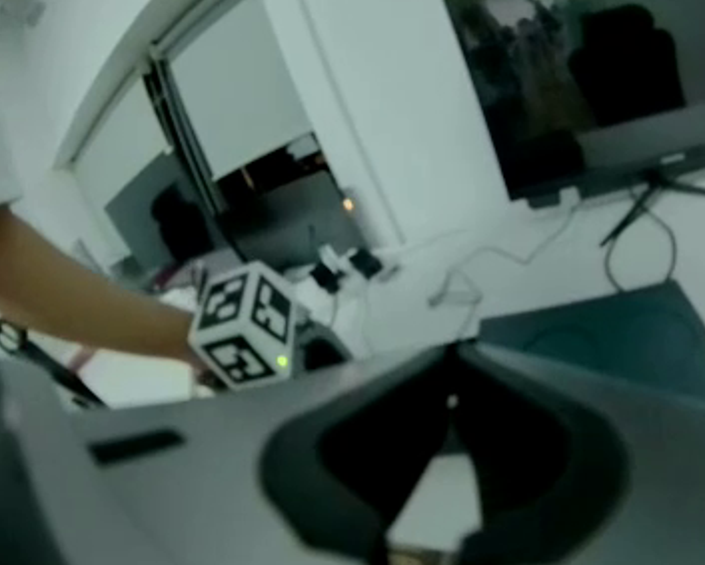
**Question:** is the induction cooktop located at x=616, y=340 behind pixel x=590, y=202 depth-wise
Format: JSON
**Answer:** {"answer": false}

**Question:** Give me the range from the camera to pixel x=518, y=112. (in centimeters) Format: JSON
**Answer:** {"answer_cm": 36.2}

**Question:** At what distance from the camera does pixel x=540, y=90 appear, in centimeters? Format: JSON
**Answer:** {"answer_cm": 32.3}

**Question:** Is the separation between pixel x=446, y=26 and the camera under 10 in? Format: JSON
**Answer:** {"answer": false}

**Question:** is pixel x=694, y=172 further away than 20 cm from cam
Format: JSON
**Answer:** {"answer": true}

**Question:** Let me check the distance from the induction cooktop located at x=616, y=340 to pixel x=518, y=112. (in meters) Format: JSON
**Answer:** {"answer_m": 0.357}

